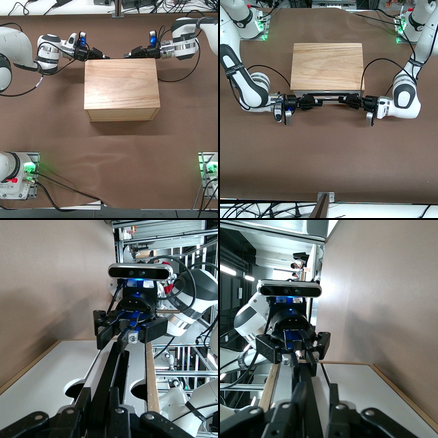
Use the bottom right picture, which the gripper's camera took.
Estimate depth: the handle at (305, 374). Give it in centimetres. 21.4 cm.
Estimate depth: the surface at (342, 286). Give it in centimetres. 68.5 cm.
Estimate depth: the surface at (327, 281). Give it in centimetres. 102.1 cm.
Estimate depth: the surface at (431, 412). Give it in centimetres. 21.4 cm.
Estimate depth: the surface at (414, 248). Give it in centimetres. 27.1 cm.
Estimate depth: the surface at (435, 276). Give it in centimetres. 22.6 cm.
